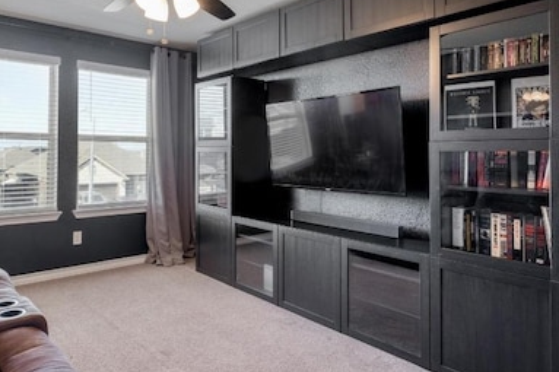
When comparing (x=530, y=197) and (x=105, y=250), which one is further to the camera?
(x=105, y=250)

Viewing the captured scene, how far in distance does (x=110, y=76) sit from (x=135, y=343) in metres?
2.88

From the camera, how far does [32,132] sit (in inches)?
152

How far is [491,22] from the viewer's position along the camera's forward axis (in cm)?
239

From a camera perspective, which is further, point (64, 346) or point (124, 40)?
point (124, 40)

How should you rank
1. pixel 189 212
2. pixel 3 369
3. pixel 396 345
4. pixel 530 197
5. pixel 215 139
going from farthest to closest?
pixel 189 212, pixel 215 139, pixel 396 345, pixel 530 197, pixel 3 369

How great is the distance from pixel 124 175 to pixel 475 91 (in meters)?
3.57

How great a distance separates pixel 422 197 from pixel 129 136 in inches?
123

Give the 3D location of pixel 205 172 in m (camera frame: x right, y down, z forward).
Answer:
(-0.79, -0.14, 4.32)

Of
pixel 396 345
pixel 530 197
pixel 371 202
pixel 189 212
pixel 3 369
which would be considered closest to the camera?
pixel 3 369

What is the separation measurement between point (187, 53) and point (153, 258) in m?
2.46

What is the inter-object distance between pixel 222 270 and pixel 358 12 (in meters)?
2.62

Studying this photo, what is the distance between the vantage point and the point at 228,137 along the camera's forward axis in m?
3.97

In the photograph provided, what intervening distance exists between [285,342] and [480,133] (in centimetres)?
179

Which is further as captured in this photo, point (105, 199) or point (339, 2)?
point (105, 199)

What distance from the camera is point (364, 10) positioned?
2.90 meters

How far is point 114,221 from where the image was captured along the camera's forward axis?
450 cm

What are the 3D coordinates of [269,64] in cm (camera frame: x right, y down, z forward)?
(-11, -113, 385)

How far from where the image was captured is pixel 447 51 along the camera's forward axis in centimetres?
258

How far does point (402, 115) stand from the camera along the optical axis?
2.91 meters

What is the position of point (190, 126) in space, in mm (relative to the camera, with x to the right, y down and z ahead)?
(-1090, -729, 4954)

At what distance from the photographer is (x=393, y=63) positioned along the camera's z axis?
326 centimetres

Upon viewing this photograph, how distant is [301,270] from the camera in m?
3.37
